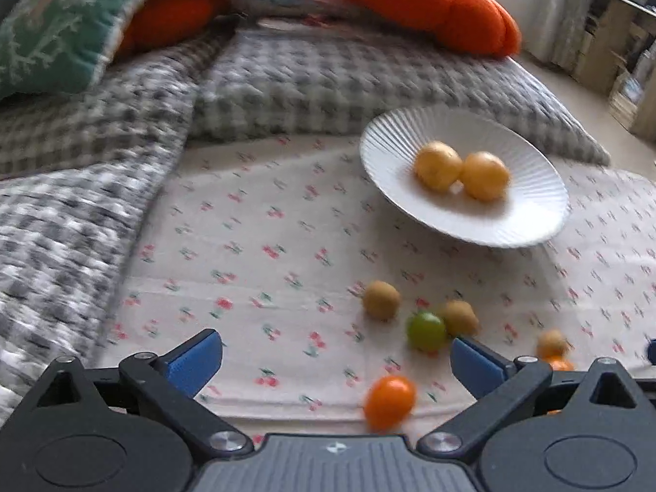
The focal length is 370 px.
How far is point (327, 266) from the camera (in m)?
0.292
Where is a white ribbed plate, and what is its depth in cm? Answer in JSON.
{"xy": [535, 209], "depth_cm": 31.3}
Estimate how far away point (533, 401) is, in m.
0.076
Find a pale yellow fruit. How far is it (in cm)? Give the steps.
Pixel: (437, 163)
Endpoints: (420, 149), (454, 181)
Apparent span = sqrt((454 - 420)^2 + (181 - 149)^2) = 47 px
Physical span: about 4.5 cm
Distance = focal length * physical span / apparent span = 370 * 4.5 / 47 = 35.4 cm
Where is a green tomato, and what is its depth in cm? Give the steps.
Pixel: (426, 330)
Endpoints: (427, 311), (427, 351)
Apparent span = 351 - 311 = 40 px
Physical span: about 2.8 cm
Distance = focal length * physical span / apparent span = 370 * 2.8 / 40 = 25.9 cm
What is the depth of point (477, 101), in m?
0.404
